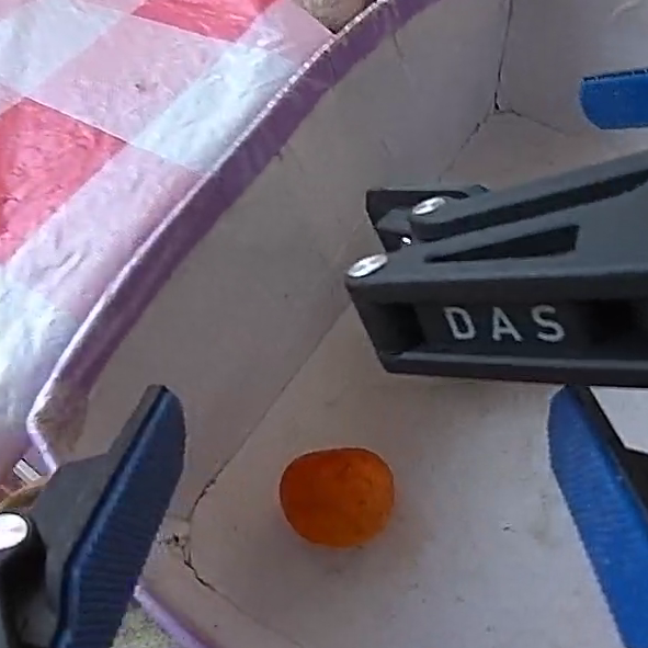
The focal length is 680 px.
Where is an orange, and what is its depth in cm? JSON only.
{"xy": [337, 497], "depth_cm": 20.9}
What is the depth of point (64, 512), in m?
0.080
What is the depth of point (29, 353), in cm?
15.1
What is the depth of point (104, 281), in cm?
16.5
